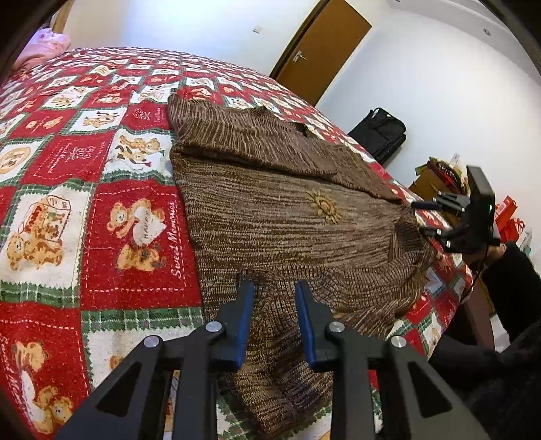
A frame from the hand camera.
The distance from the camera to the spot at pixel (330, 298) comes out to 16.5 centimeters.
As the crow flies, the spot at pixel (347, 254) to the spot at pixel (298, 181) is 10.7 centimeters.
Along the camera's viewing axis, the spot at pixel (313, 314) is 8.7 centimeters out.
The camera sees the spot at pixel (432, 236) at a depth of 25.5 centimeters.
